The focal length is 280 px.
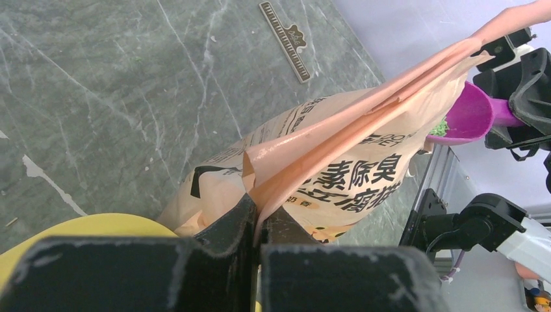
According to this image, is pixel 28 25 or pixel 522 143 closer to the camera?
pixel 28 25

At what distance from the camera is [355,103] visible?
107 mm

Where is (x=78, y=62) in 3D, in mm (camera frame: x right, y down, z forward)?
(-202, -99, 286)

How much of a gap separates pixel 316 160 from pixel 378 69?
1.990 ft

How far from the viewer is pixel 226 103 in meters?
0.37

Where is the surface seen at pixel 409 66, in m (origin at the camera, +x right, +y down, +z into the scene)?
(0.315, -0.212, 0.650)

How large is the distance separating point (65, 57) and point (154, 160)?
135 millimetres

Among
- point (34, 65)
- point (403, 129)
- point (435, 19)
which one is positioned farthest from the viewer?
point (435, 19)

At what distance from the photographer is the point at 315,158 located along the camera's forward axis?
105mm

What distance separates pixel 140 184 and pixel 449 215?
0.51m

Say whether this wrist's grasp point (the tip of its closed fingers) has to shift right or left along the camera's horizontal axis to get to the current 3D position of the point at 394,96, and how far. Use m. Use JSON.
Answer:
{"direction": "right", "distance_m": 0.053}

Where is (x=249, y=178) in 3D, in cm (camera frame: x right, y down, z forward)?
(-1.0, 0.8, 11.1)

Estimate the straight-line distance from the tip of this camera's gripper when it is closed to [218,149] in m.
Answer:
0.21

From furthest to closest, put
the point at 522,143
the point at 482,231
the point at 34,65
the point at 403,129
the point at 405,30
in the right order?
the point at 405,30 > the point at 482,231 > the point at 522,143 > the point at 34,65 > the point at 403,129

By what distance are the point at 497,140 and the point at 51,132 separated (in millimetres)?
461

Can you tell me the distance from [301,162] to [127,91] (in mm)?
272

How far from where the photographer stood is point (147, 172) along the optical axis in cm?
29.3

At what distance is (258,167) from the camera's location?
10.6 cm

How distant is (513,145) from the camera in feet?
1.07

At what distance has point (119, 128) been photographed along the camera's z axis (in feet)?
0.95

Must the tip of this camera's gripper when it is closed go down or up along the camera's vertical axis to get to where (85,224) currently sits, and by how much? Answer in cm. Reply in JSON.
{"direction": "down", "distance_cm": 2.5}

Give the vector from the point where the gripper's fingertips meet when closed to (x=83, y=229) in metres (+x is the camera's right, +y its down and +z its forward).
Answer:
(-0.114, 0.028, 0.025)

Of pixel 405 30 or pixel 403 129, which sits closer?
pixel 403 129

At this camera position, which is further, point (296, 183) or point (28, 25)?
point (28, 25)

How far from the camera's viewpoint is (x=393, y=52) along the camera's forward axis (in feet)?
2.14

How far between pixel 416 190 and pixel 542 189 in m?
0.35

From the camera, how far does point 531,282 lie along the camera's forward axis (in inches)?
29.50
